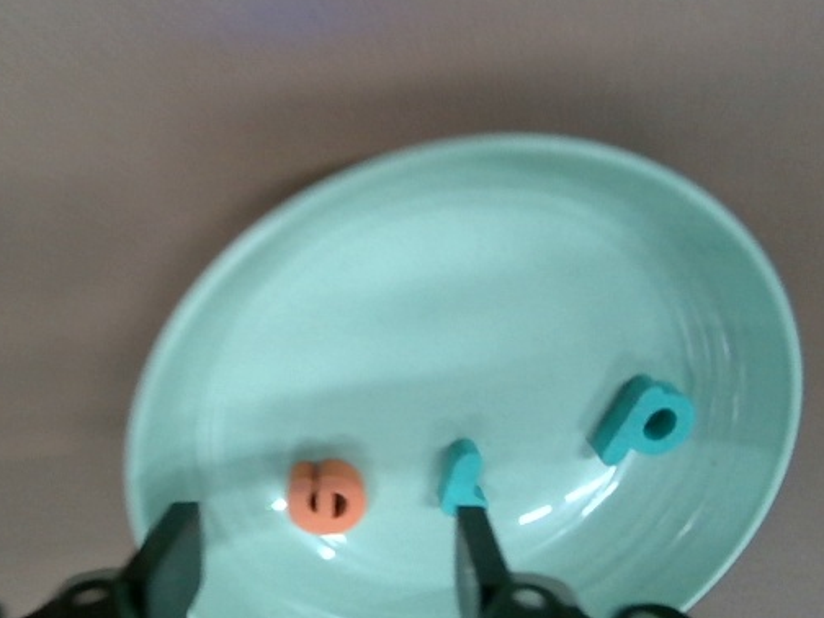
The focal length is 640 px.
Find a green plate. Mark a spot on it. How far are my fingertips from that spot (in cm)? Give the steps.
Where the fingertips would meet: at (331, 535), depth ≈ 16.4 cm
Green plate: at (468, 286), depth ≈ 18.5 cm
Forward = object depth − fingertip depth = 18.5 − 16.4 = 2.1 cm
Right of the fingertips ≈ 3.9 cm
Down from the fingertips ≈ -6.5 cm
Total distance = √(forward² + right² + down²) = √(2.1² + 3.9² + (-6.5)²) = 7.9 cm
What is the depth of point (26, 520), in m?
0.203
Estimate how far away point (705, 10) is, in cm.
16.7
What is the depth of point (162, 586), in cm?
12.4
